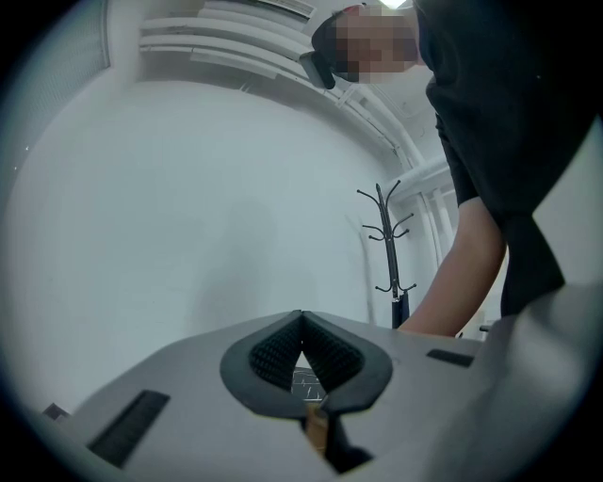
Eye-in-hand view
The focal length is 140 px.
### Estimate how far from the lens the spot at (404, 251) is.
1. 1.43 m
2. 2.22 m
1

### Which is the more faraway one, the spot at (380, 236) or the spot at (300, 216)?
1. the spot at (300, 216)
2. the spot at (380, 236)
2

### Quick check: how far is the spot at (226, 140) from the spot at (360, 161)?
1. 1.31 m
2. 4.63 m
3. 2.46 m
1

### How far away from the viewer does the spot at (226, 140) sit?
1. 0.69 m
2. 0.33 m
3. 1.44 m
1

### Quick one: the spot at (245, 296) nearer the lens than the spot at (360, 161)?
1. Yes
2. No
1

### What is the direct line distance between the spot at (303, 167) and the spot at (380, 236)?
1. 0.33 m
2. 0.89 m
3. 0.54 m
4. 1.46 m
2

